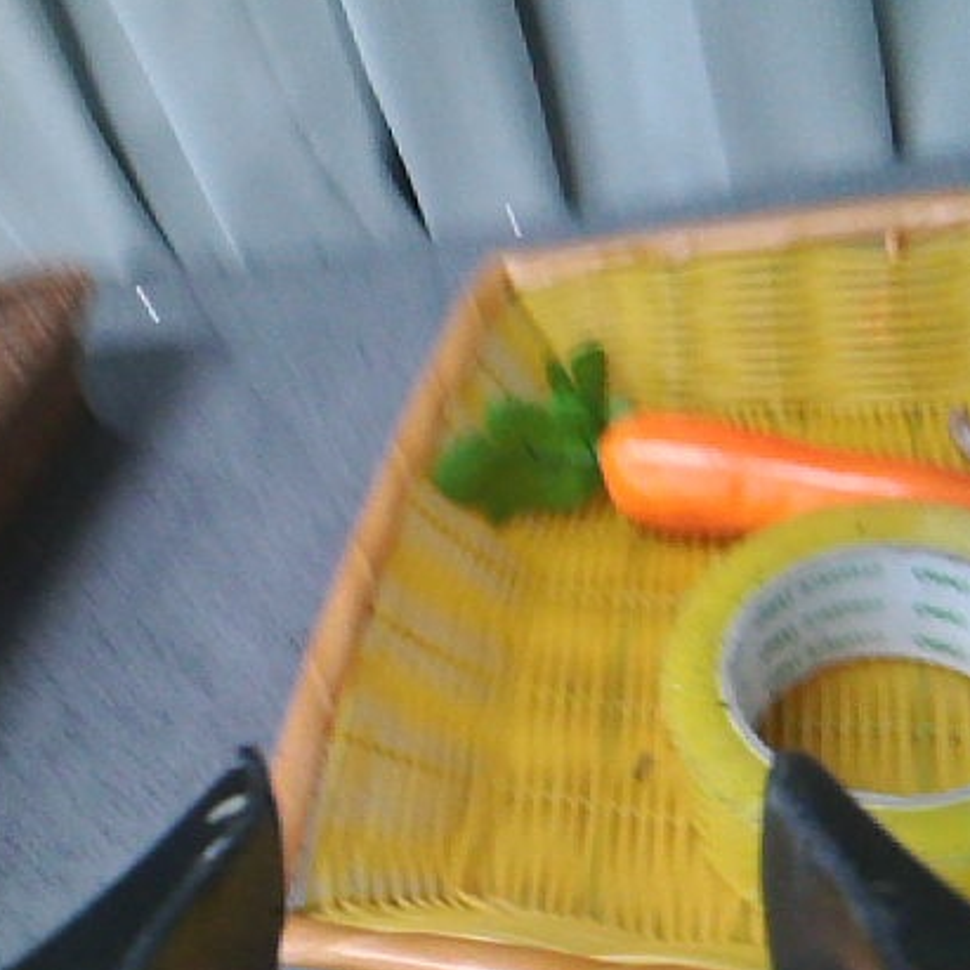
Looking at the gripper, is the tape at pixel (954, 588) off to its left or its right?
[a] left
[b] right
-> [b]
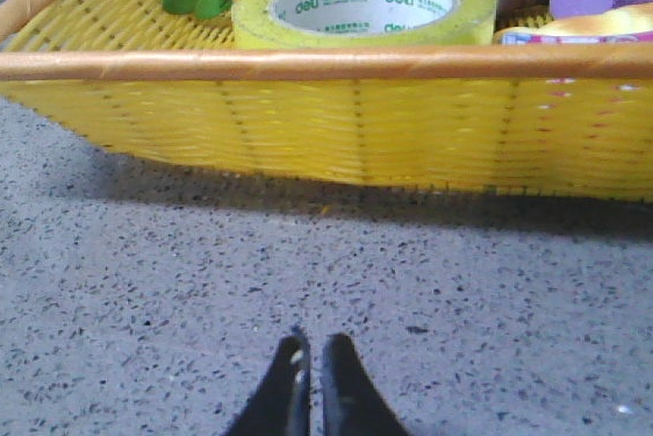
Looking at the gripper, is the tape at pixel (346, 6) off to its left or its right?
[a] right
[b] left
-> [a]
